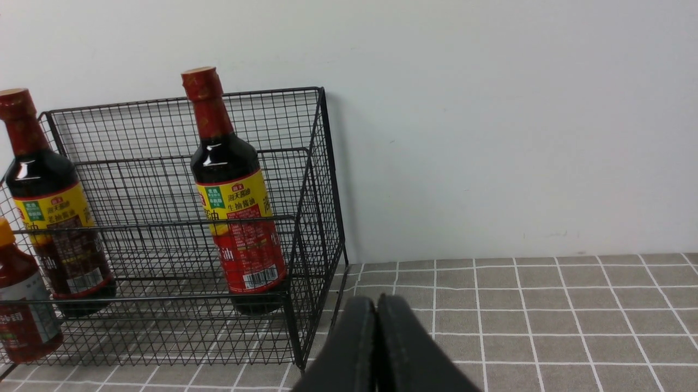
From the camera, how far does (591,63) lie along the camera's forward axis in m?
0.519

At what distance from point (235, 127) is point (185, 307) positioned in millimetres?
231

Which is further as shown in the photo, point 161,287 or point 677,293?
point 161,287

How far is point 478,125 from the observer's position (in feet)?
1.849

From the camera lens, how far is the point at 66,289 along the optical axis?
0.535 metres

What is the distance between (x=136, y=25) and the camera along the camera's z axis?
56.2 centimetres

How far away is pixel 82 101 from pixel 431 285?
485 mm

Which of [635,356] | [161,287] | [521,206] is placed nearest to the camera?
[635,356]

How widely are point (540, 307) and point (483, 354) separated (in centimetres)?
9.9

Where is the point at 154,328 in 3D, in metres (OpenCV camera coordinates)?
(-0.242, 0.146, 0.588)

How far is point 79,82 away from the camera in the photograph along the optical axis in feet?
1.981

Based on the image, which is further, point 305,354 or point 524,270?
point 524,270

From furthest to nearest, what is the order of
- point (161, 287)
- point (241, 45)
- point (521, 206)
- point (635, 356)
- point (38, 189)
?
point (161, 287) > point (521, 206) > point (241, 45) > point (38, 189) > point (635, 356)

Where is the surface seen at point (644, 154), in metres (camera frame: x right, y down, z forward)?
(0.317, -0.057, 0.553)

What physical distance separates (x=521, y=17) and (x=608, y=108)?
139 mm

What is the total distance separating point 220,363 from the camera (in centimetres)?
52.0

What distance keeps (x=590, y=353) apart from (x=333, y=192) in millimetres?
329

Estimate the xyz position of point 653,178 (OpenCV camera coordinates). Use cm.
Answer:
(33.3, -3.0, 56.4)

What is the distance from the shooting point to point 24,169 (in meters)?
0.499

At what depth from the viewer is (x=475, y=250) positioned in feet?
2.091

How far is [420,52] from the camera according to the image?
0.536 meters

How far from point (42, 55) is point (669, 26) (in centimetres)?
69.5
